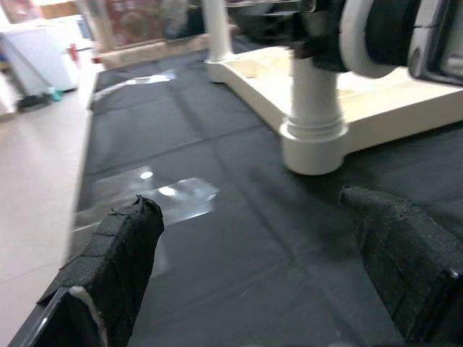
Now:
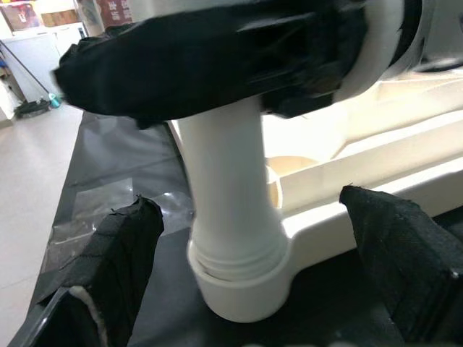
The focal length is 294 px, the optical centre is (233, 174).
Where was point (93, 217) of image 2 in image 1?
[113, 203]
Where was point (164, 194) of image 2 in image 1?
[180, 182]
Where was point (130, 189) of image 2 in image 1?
[148, 176]
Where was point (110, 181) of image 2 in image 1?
[126, 170]
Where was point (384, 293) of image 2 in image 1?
on the gripper
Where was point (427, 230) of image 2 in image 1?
on the gripper
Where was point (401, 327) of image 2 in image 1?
on the gripper
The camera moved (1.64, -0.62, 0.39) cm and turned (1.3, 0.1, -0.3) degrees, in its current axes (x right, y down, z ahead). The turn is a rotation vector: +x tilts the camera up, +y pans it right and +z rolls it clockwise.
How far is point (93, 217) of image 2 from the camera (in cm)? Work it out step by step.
Match in image 1: (113, 203)
Lens distortion: small
With the camera's turn undone = (113, 203) rotated by (-1.3, -0.1, 0.3) degrees = (112, 209)
Disparity in x = 112 - 93 = 19 px
Pixels from centre = 112 - 233 = -121 px
Depth = (focal length * move right - pixels from centre * move ahead) / disparity = (294 * 1.64 - (-121) * 0.39) / 19 = (482.16 - (-47.19)) / 19 = 529.35 / 19 = 27.9 cm
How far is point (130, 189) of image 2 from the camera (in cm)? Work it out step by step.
Match in image 1: (148, 176)
Lens distortion: small
With the camera's turn undone = (148, 176) rotated by (-1.3, -0.1, 0.3) degrees = (147, 182)
Disparity in x = 147 - 130 = 17 px
Pixels from centre = 147 - 233 = -86 px
Depth = (focal length * move right - pixels from centre * move ahead) / disparity = (294 * 1.64 - (-86) * 0.39) / 17 = (482.16 - (-33.54)) / 17 = 515.7 / 17 = 30.3 cm
